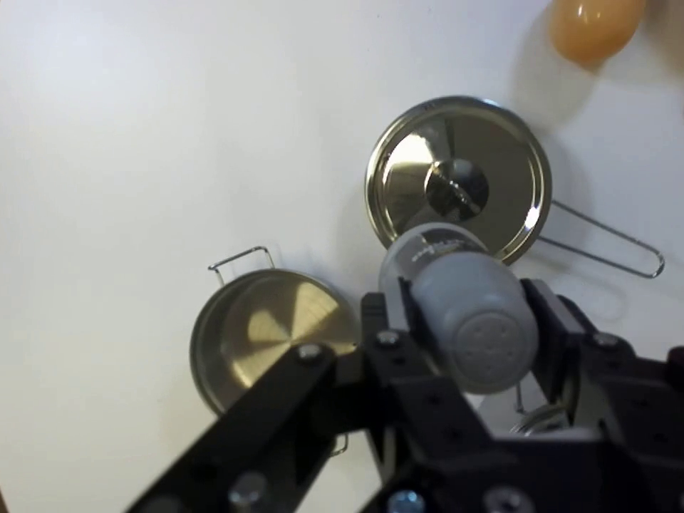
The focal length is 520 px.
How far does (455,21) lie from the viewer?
0.300 metres

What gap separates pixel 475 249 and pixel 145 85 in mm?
254

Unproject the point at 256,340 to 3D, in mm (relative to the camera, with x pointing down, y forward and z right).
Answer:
(50, 312, -51)

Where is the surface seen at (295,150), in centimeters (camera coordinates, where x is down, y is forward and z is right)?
(-6.5, 32.1, -2.8)

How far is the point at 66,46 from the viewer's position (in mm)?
334

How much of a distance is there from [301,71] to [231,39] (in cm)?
4.7

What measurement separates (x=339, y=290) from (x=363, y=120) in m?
0.105

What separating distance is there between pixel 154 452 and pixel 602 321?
0.298 m

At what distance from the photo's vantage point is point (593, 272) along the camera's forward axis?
303 mm

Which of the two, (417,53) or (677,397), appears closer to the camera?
(677,397)

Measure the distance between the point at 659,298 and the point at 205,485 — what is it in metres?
0.299

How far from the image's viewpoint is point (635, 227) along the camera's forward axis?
0.297 m

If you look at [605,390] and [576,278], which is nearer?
[605,390]

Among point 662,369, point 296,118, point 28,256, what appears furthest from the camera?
point 28,256

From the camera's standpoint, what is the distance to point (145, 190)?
33.6 centimetres

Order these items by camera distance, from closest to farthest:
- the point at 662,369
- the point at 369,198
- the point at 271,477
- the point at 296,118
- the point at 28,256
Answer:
the point at 271,477 < the point at 662,369 < the point at 369,198 < the point at 296,118 < the point at 28,256

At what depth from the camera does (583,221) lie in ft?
0.986

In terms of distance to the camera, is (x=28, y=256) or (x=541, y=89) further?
(x=28, y=256)

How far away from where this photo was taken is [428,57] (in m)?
0.304

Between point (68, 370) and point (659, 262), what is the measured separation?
37.7 centimetres

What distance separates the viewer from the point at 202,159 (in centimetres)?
33.0

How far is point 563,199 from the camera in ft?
0.988

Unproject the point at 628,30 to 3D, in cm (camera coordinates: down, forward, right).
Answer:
(-11.5, 25.9, 14.5)
